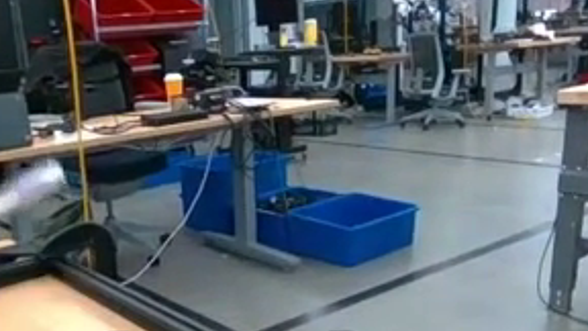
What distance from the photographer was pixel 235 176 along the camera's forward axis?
3176 mm

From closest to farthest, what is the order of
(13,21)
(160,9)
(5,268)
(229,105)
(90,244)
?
(5,268) < (90,244) < (229,105) < (13,21) < (160,9)

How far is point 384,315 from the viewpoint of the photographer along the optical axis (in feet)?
8.490

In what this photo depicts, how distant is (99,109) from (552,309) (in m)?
2.051

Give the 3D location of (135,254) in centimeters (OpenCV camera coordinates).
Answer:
(-79.8, 44.4, 323.6)

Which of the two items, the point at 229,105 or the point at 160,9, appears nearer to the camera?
the point at 229,105

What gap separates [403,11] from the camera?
20.761 feet

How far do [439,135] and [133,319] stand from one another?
559.6cm

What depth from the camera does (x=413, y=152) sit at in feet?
18.013

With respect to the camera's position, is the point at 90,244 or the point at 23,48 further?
the point at 23,48

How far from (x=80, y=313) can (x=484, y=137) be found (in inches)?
218.83

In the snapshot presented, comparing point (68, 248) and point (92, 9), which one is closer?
point (68, 248)

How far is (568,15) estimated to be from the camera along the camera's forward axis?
20.274ft

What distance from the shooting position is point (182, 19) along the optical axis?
5.103 metres

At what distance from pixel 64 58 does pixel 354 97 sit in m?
3.855

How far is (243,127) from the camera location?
304.7cm

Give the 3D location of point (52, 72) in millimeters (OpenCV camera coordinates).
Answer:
(-1082, -422, 2877)

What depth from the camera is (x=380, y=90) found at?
651.7 cm

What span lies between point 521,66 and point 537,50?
181 millimetres

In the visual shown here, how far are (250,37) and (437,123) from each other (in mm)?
1969

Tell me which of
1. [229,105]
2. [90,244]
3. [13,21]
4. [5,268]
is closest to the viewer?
[5,268]

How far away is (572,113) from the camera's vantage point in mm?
2518

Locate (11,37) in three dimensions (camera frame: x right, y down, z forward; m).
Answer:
(-2.021, -0.928, 4.570)
